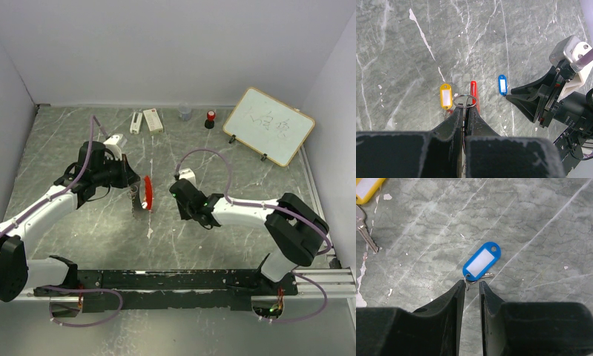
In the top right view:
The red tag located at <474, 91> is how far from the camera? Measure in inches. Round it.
6 inches

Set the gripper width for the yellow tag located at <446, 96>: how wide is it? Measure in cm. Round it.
2 centimeters

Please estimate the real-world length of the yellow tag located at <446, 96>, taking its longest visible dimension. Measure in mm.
49 millimeters

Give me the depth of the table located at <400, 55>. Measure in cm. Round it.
25 centimeters

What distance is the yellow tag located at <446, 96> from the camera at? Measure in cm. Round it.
27 centimeters

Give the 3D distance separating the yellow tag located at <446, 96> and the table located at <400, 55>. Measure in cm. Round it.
11 centimeters

